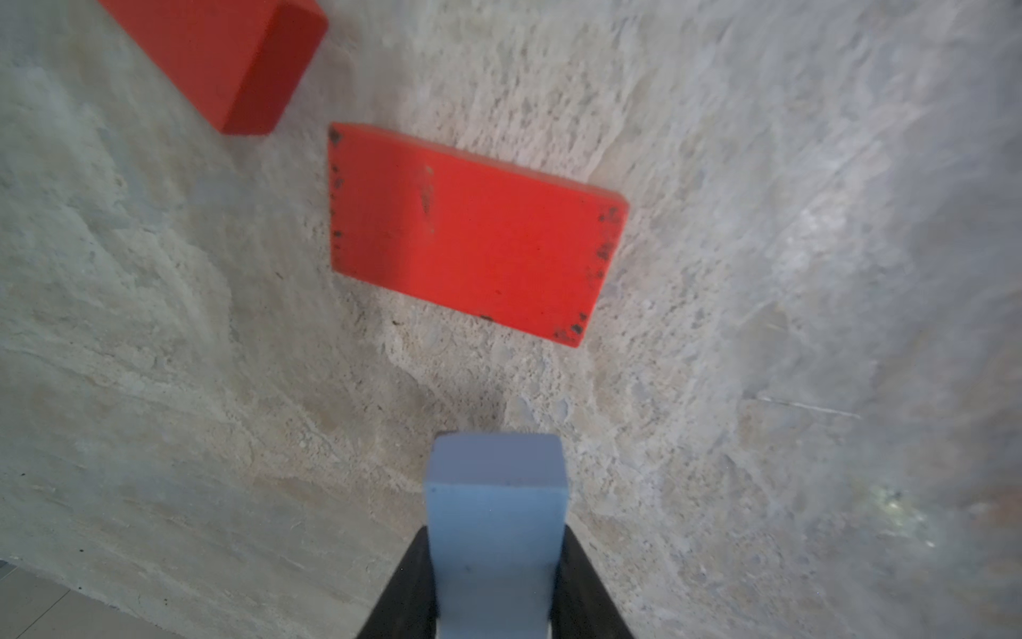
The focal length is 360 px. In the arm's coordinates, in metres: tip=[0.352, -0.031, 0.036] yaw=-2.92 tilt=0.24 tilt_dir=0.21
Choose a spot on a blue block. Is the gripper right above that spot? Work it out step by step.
Blue block: at (496, 515)
Where the gripper would land: (496, 536)
Gap right in the picture ~ 0.004 m
Gap up in the picture ~ 0.028 m
Picture right, in the arm's axes = (cos(yaw), sin(yaw)) = (cos(-2.92), sin(-2.92)) = (-0.976, -0.220)
Picture up, in the arm's axes = (-sin(yaw), cos(yaw)) = (0.220, -0.976)
Move = gap right * picture right + gap up * picture up = 0.004 * (-0.976, -0.220) + 0.028 * (0.220, -0.976) = (0.002, -0.028) m
Target = tip + move = (0.352, -0.031) + (0.002, -0.028) = (0.354, -0.059) m
Distance to move = sqrt(0.002**2 + (-0.028)**2) = 0.028 m
Lined up (within 0.02 m)? 0.028 >= 0.02, so no
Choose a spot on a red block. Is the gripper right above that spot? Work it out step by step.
Red block: at (222, 54)
Where the gripper would land: (496, 536)
Gap right in the picture ~ -0.054 m
Gap up in the picture ~ 0.102 m
Picture right, in the arm's axes = (cos(yaw), sin(yaw)) = (cos(-2.92), sin(-2.92)) = (-0.976, -0.220)
Picture up, in the arm's axes = (-sin(yaw), cos(yaw)) = (0.220, -0.976)
Move = gap right * picture right + gap up * picture up = -0.054 * (-0.976, -0.220) + 0.102 * (0.220, -0.976) = (0.075, -0.088) m
Target = tip + move = (0.352, -0.031) + (0.075, -0.088) = (0.427, -0.119) m
Distance to move = sqrt(0.075**2 + (-0.088)**2) = 0.116 m
Lined up (within 0.02 m)? 0.116 >= 0.02, so no
